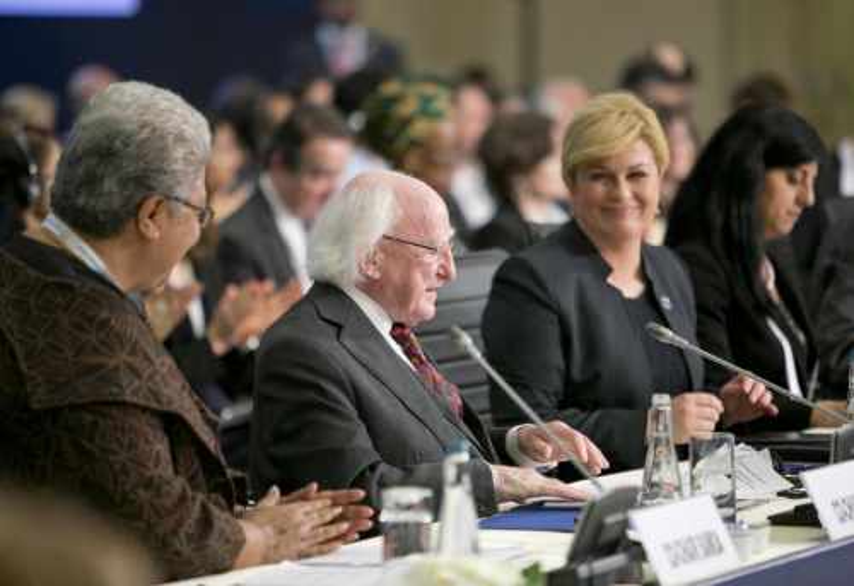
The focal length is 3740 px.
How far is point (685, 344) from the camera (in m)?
7.299
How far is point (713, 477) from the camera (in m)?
6.492
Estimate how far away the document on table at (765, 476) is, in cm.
746.5
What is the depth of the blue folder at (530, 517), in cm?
702.0
